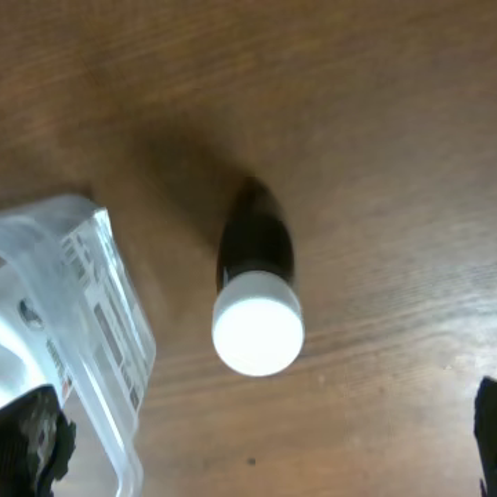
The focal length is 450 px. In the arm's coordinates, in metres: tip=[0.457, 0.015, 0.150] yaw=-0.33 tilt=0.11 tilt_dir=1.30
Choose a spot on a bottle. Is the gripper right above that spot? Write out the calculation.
Bottle: pixel (257, 311)
Spot straight below the gripper: (252, 310)
Offset right in the picture ~ 0.001 m
Offset up in the picture ~ 0.000 m
Picture right, in the arm's axes = (cos(yaw), sin(yaw)) = (cos(-0.33), sin(-0.33)) = (0.946, -0.324)
Picture up, in the arm's axes = (-sin(yaw), cos(yaw)) = (0.324, 0.946)
Move = offset right * picture right + offset up * picture up = 0.001 * (0.946, -0.324) + 0.000 * (0.324, 0.946) = (0.001, 0.000) m
New position = tip + move = (0.457, 0.015) + (0.001, 0.000) = (0.458, 0.015) m
Length of the move = sqrt(0.001**2 + 0.000**2) = 0.001 m
Lined up (within 0.02 m)? 0.001 < 0.02, so yes
